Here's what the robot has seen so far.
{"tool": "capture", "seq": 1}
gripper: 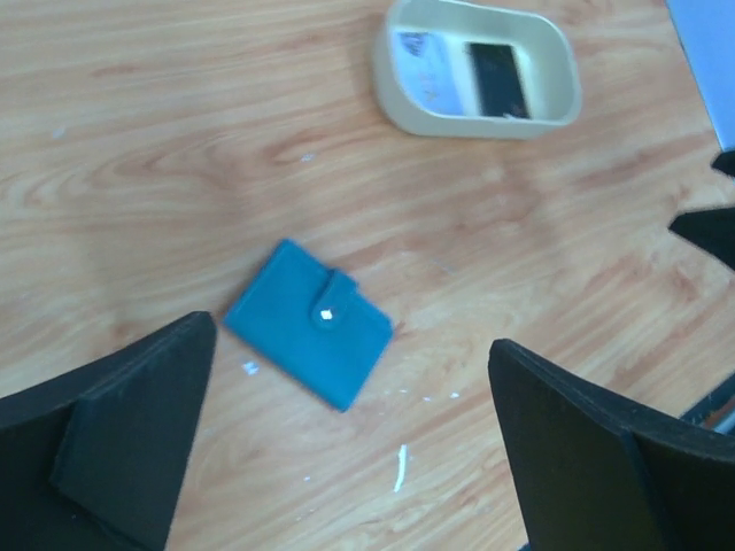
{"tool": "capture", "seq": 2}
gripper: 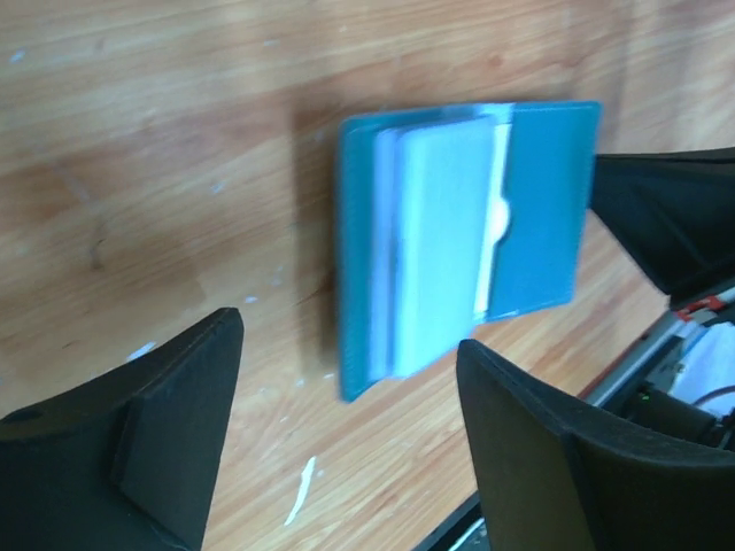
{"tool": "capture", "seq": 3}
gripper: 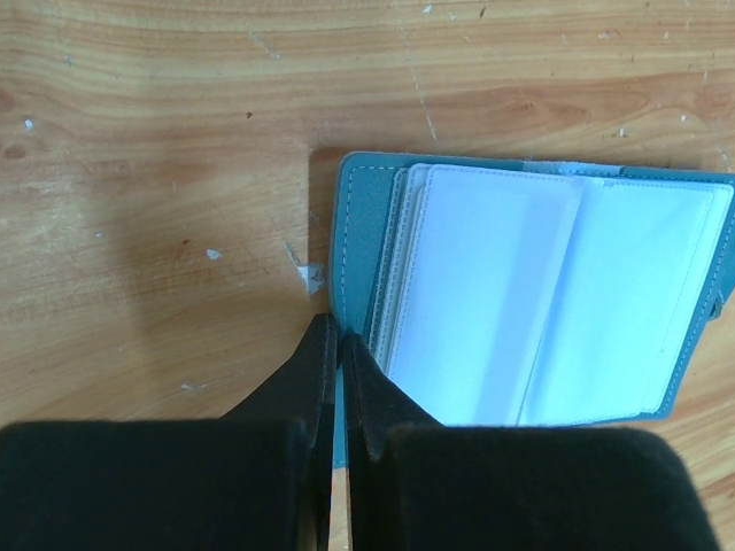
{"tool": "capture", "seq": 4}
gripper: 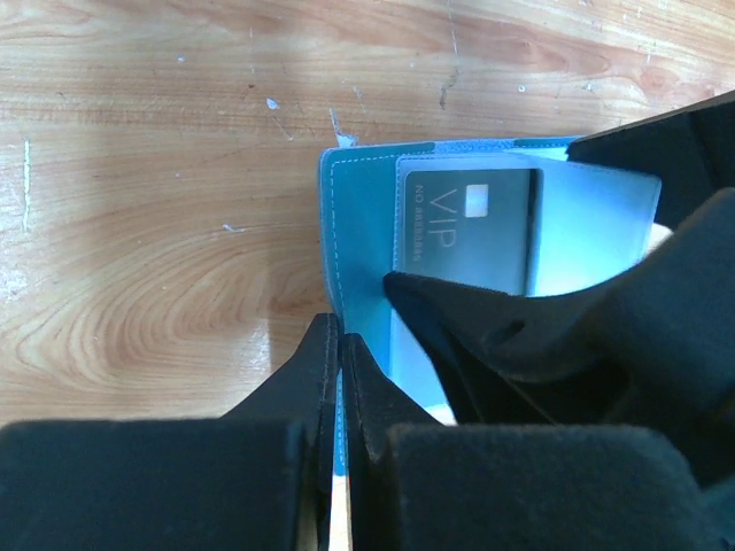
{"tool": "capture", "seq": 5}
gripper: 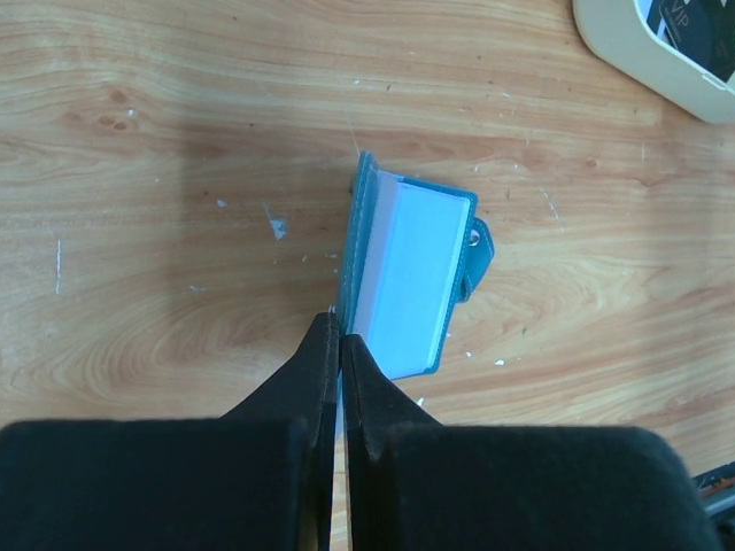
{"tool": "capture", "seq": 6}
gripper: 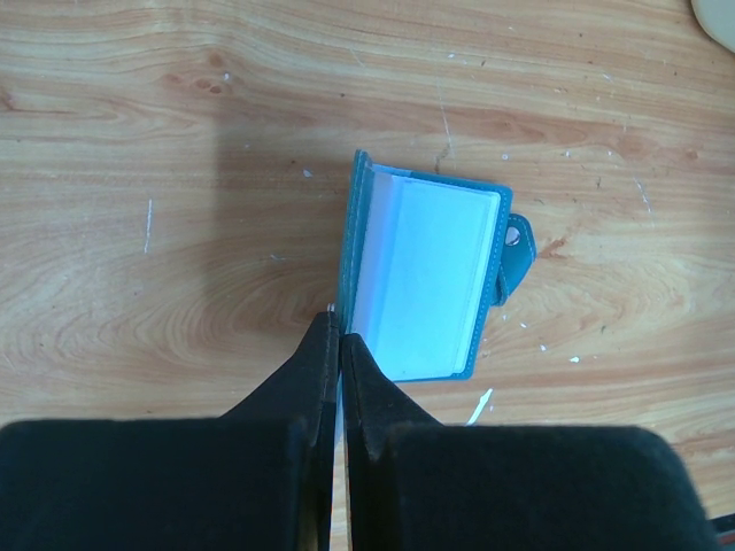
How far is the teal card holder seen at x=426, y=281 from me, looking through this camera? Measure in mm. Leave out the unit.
202

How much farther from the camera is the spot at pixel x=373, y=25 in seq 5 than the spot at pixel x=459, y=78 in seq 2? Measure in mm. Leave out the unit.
45

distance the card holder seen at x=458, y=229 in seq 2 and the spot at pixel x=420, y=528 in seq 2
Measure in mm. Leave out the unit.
198

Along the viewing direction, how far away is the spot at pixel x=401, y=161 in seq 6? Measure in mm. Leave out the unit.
236

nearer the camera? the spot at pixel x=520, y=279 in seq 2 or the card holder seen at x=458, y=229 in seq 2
card holder seen at x=458, y=229 in seq 2

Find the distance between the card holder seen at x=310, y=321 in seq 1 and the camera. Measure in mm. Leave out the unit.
335

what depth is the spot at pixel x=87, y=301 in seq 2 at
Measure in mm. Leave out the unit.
133

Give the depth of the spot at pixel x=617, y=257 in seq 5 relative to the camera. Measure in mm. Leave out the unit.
349

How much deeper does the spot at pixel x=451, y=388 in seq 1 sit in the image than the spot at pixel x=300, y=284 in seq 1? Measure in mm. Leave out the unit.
59

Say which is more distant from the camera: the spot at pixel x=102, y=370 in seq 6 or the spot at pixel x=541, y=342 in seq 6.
spot at pixel x=541, y=342 in seq 6

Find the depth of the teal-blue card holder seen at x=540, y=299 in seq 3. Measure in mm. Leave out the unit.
163

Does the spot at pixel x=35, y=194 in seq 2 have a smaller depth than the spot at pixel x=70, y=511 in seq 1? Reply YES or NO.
NO

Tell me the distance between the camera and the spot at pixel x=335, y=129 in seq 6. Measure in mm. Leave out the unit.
222

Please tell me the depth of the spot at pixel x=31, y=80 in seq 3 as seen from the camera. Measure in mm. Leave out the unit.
107

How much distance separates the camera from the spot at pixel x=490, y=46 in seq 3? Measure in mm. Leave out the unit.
148

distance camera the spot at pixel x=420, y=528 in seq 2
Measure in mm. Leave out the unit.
297

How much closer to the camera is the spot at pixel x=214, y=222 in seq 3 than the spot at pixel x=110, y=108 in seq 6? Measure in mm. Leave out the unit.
57

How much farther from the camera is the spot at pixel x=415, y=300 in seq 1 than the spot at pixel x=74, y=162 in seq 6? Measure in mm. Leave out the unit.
209

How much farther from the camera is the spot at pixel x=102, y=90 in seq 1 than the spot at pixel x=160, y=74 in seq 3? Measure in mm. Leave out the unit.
201

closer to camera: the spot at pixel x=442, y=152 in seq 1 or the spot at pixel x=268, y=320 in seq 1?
spot at pixel x=268, y=320 in seq 1

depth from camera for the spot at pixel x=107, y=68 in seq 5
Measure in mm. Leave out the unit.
193

